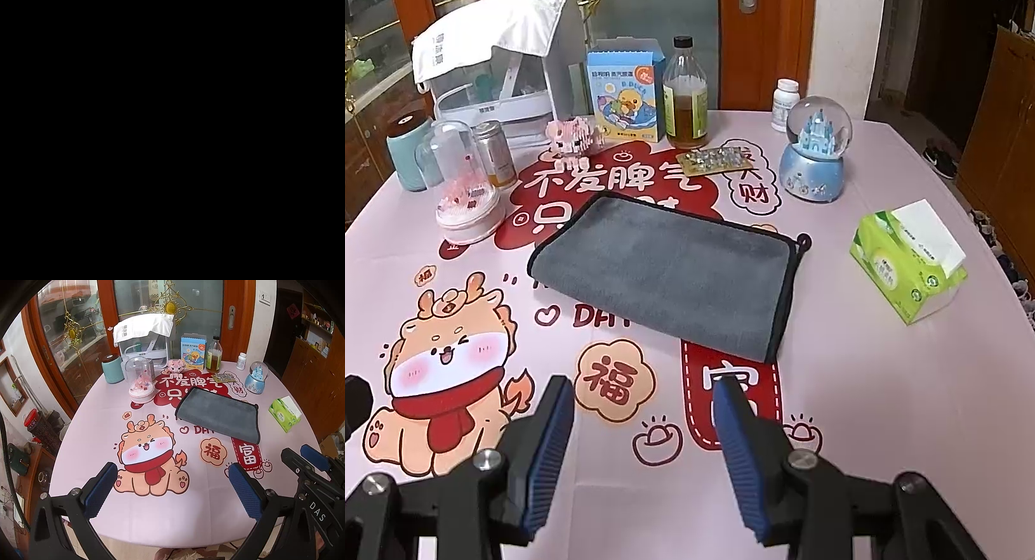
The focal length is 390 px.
Operator: Find the difference in distance from the camera, the bottle at pixel x=684, y=95 versus the tissue box at pixel x=908, y=264. Measure in centimetres. A rough figure will do. Answer in a sentence.
Robot: From the camera, the bottle at pixel x=684, y=95 is more distant than the tissue box at pixel x=908, y=264 by 18 centimetres.
Operator: depth from camera for the dome at pixel x=468, y=194
Measure in centimetres. A rough figure will do. Answer in a sentence.
Robot: The dome at pixel x=468, y=194 lies at roughly 47 centimetres from the camera.
Operator: the blister pack at pixel x=718, y=160 vs the snow globe at pixel x=816, y=155, which is further away
Answer in a sentence.
Robot: Between the blister pack at pixel x=718, y=160 and the snow globe at pixel x=816, y=155, the object deeper in the scene is the blister pack.
Operator: Nearer to camera: the spot at pixel x=865, y=82, or the spot at pixel x=409, y=149? Answer in a sentence.
Robot: The spot at pixel x=865, y=82 and the spot at pixel x=409, y=149 differ in depth, and the closer of them is the spot at pixel x=409, y=149.
Operator: Okay, the spot at pixel x=360, y=510 versus the spot at pixel x=749, y=545: which one's closer to the camera? Answer in a sentence.
Robot: From the camera's viewpoint, the closer of the spot at pixel x=360, y=510 and the spot at pixel x=749, y=545 is the spot at pixel x=360, y=510.
Operator: What's the distance to the spot at pixel x=600, y=221 from the camera position, in centimetres? A rough figure will do. Answer in a sentence.
Robot: Seen from the camera, the spot at pixel x=600, y=221 lies at a depth of 51 centimetres.
Operator: depth of the spot at pixel x=725, y=76
Measure in centimetres. A rough figure will do. Answer in a sentence.
Robot: In this image, the depth of the spot at pixel x=725, y=76 is roughly 75 centimetres.
